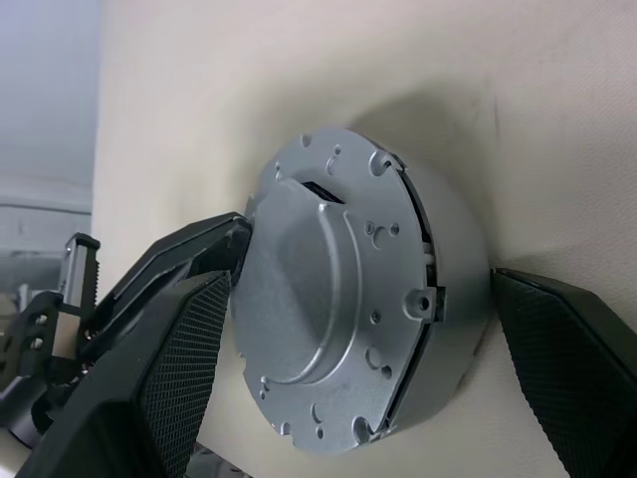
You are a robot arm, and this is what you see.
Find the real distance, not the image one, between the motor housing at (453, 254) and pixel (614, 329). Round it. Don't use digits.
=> Three centimetres.
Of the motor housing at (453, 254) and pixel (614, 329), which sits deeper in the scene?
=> The motor housing at (453, 254).
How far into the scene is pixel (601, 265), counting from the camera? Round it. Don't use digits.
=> Nine centimetres.
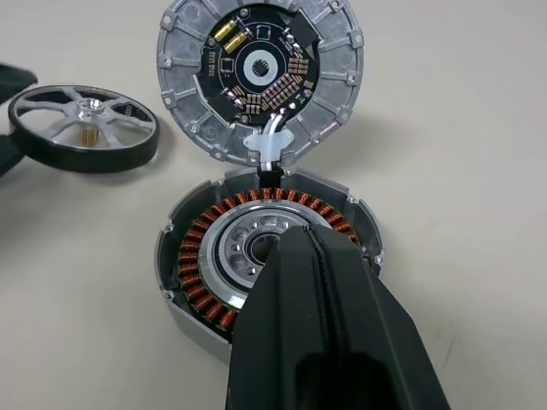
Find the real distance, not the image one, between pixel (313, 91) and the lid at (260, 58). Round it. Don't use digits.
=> Three centimetres.
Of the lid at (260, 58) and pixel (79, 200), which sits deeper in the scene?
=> Pixel (79, 200).
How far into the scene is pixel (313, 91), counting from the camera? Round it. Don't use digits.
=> Eighteen centimetres.
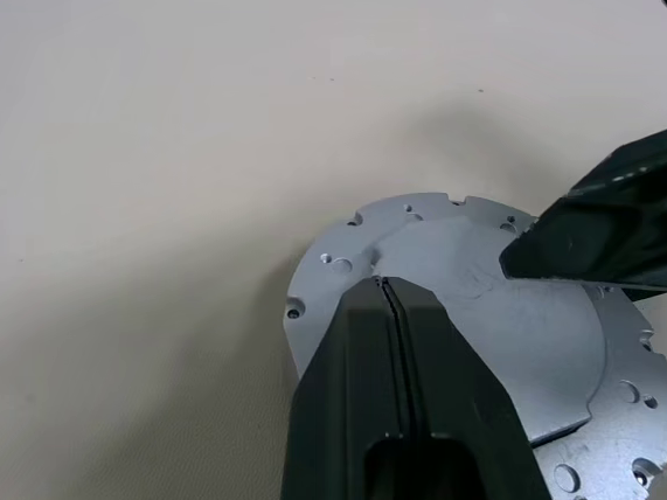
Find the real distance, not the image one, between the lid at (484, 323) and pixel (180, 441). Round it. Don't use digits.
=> Eight centimetres.
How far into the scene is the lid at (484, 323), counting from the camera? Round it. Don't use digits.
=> Eleven centimetres.
